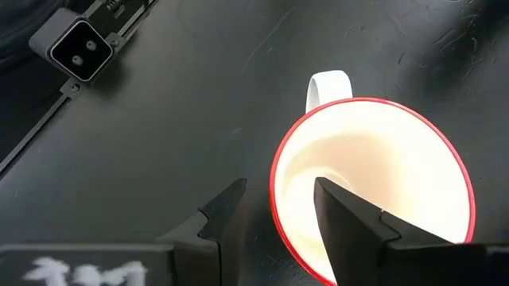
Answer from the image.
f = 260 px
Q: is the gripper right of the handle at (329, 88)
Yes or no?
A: no
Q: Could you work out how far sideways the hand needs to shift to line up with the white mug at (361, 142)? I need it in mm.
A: right: 44 millimeters
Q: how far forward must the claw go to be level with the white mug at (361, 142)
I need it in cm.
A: 2.9 centimeters
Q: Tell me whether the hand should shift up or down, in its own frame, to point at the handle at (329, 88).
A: up
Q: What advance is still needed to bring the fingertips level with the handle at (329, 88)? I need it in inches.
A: 1.7 inches
